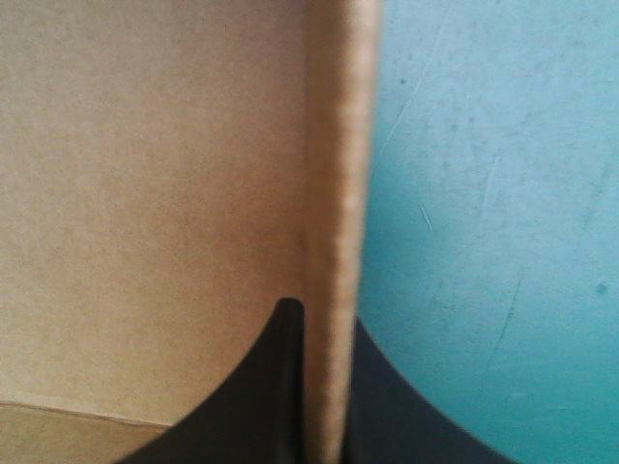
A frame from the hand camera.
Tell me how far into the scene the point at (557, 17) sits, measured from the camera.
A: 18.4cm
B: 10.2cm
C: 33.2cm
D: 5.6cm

A

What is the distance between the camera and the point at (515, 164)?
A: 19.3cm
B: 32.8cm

A

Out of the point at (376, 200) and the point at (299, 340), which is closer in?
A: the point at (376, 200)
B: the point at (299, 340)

B

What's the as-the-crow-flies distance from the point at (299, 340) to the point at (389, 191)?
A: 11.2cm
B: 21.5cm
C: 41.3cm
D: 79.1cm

A

